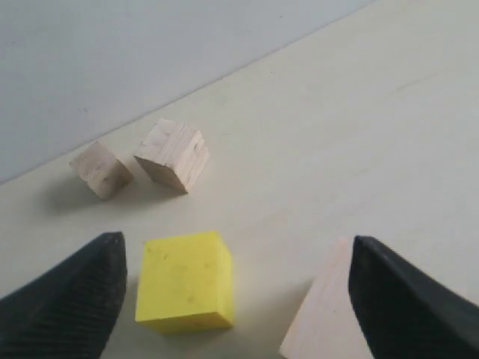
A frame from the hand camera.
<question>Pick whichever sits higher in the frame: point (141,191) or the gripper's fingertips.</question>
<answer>Point (141,191).</answer>
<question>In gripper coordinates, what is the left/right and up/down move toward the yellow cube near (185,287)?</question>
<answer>Left: 4.0 cm; down: 10.7 cm.</answer>
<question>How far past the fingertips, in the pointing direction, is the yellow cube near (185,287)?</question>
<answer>11.9 cm.</answer>
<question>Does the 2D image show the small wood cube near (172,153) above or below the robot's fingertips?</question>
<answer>Above.</answer>
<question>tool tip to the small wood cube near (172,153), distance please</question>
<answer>24.8 cm.</answer>
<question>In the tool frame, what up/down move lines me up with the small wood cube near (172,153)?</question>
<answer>Down: 4.5 cm.</answer>
